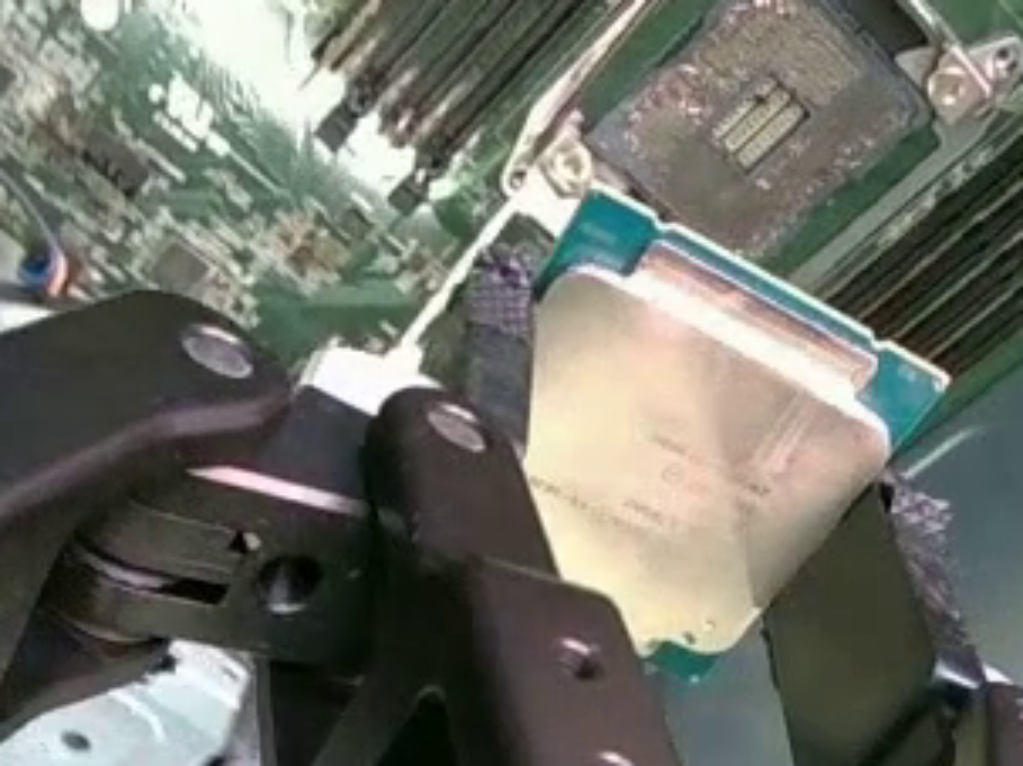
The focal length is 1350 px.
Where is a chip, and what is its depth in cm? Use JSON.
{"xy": [778, 106], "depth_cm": 29.5}
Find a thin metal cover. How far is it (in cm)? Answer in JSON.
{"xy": [703, 436], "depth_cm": 14.7}
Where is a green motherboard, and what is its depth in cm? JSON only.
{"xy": [292, 15], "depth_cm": 28.8}
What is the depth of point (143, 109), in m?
0.30
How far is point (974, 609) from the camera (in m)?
0.29
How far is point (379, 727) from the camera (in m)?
0.09
